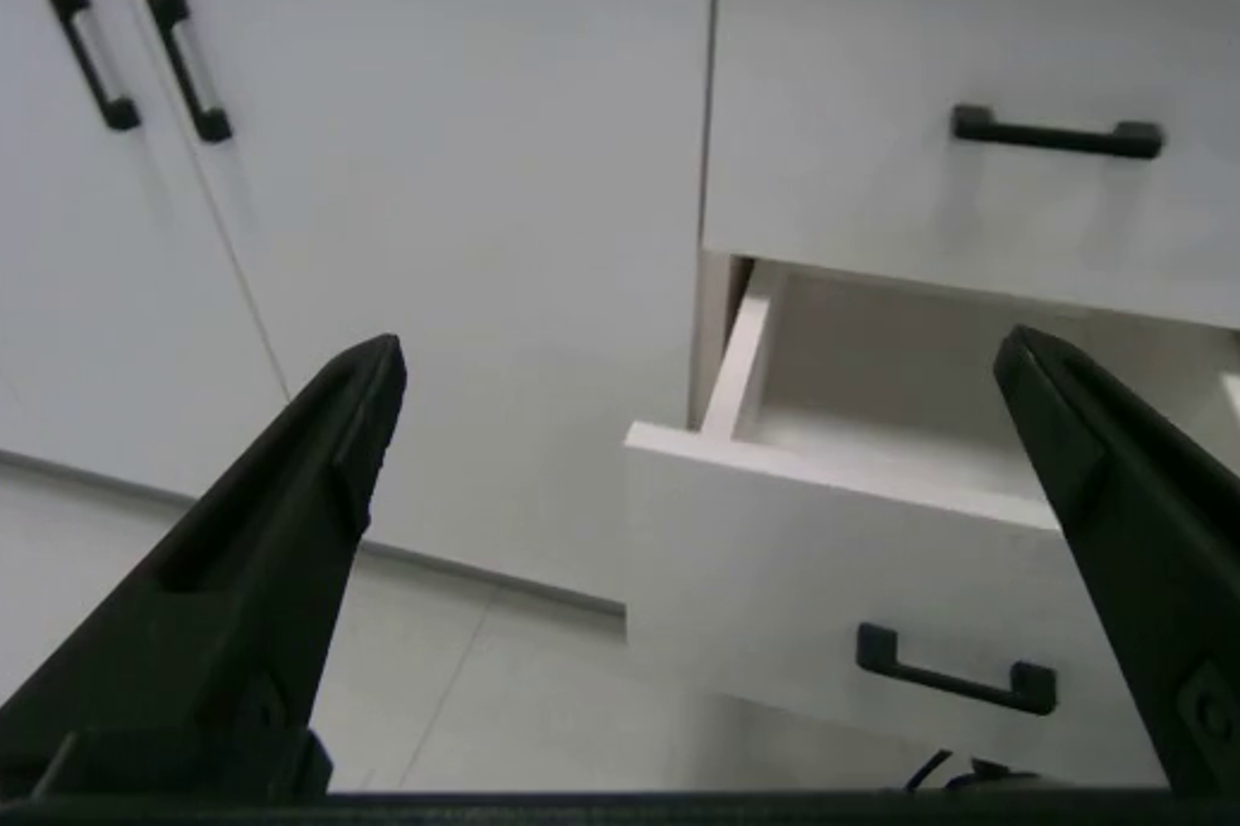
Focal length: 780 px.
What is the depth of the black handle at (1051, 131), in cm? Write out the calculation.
True span: about 10.1 cm
Edge pixels: (950, 121), (1162, 142)
Span in the image = sqrt((1162 - 950)^2 + (142 - 121)^2) = 213 px
Depth = focal length * true span / span in the image = 780 * 10.1 / 213 = 37.0 cm
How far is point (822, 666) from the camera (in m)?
0.44
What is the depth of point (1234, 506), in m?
0.09
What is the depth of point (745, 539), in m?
0.39
